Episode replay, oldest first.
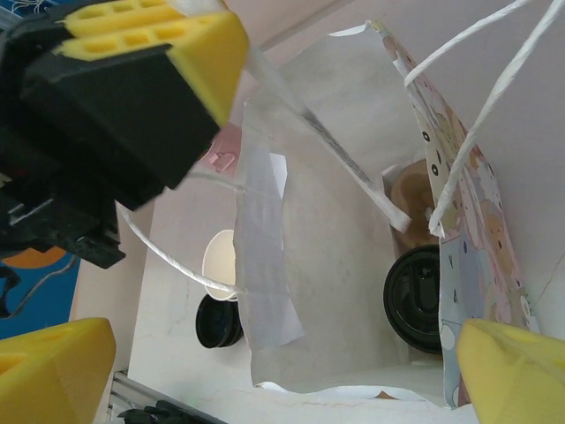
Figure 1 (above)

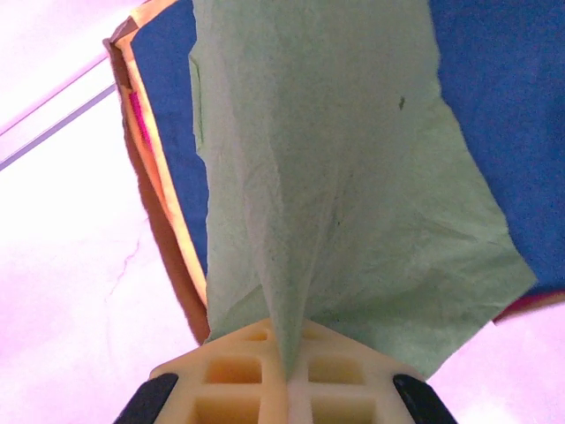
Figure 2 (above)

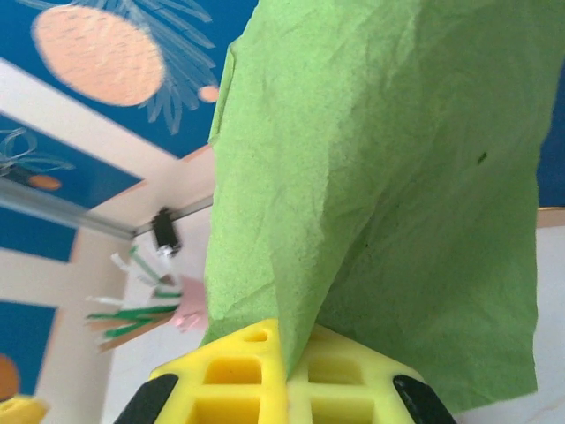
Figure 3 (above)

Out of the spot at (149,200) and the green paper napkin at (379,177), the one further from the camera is the spot at (149,200).
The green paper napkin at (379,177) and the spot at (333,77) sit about 2.6 cm from each other.
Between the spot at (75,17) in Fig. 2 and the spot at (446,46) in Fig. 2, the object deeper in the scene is the spot at (75,17) in Fig. 2.
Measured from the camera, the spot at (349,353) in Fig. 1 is 28.5 cm away.
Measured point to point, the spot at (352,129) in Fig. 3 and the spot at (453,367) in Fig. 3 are 10.0 cm apart.
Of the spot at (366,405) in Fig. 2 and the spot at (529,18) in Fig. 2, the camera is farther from the spot at (529,18) in Fig. 2.
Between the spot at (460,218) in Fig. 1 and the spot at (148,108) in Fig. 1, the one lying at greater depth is the spot at (460,218) in Fig. 1.
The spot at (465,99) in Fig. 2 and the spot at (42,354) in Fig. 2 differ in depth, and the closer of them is the spot at (465,99) in Fig. 2.
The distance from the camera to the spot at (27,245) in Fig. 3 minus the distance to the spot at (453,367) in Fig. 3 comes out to 68.8 cm.
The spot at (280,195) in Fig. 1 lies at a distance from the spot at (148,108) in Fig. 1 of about 17.3 cm.
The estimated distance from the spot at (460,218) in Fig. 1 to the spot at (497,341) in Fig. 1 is 11.5 cm.
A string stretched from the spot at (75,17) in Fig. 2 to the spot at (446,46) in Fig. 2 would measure 23.6 cm.
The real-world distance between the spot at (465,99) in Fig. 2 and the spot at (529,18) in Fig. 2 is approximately 3.6 cm.
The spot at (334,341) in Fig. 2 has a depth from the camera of 7.7 cm.
